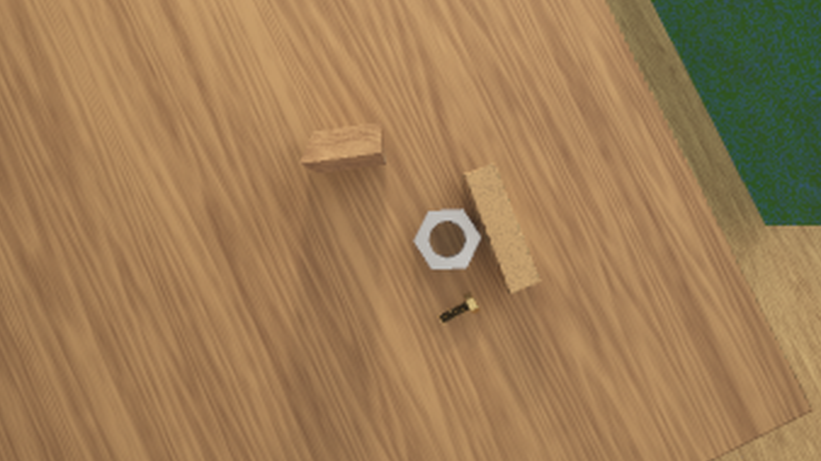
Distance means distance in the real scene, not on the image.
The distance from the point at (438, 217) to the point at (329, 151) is 10 centimeters.
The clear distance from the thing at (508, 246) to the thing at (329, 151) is 5 centimeters.
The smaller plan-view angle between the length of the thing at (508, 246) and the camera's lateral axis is 69°.
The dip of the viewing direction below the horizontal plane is 90°.
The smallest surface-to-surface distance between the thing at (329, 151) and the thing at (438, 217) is 4 centimeters.
